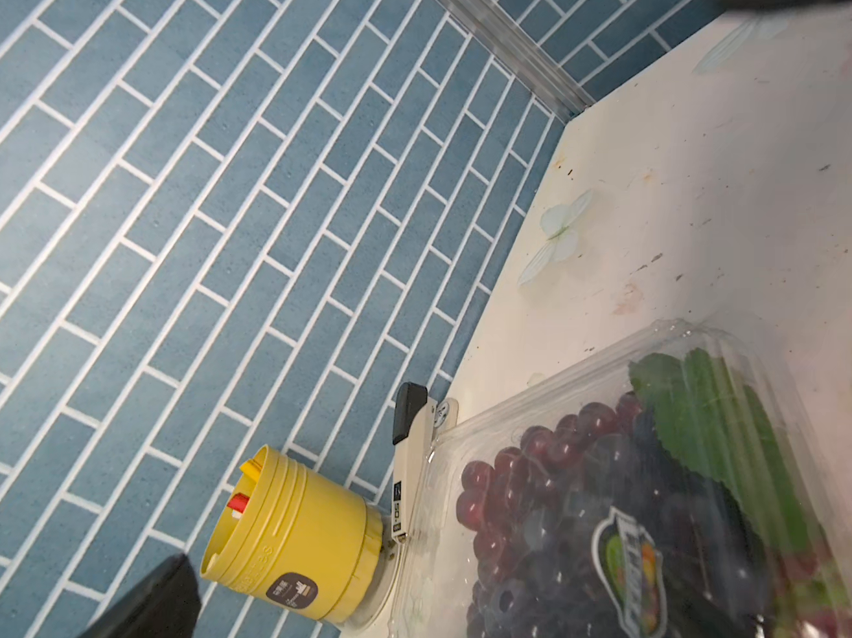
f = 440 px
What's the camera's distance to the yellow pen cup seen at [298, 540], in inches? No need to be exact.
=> Looks like 14 in.
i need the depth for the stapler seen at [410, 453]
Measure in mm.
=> About 410 mm.
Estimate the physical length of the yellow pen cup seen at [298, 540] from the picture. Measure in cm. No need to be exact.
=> Roughly 16 cm at its longest.
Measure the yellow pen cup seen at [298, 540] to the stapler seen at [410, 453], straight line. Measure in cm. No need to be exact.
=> About 12 cm, straight-line.
